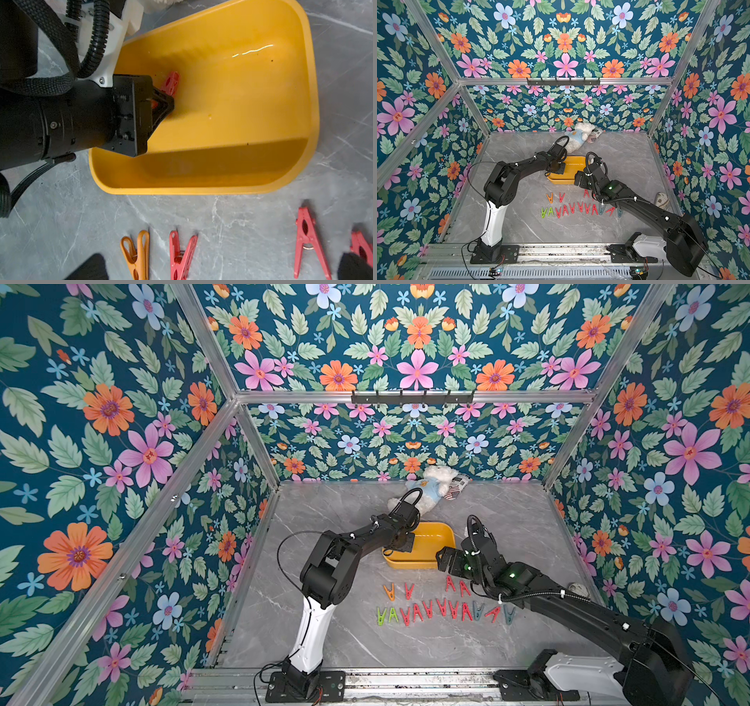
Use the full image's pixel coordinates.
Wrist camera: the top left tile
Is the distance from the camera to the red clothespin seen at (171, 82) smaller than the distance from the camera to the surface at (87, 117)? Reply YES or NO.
NO.
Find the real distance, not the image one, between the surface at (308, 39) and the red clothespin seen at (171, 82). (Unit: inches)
~6.9 inches.
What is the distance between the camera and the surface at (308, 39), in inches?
~6.9 inches.
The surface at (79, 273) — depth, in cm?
~9.3 centimetres.
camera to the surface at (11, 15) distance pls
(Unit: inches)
~4.9 inches.
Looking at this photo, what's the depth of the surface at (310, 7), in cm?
~23.8 centimetres.
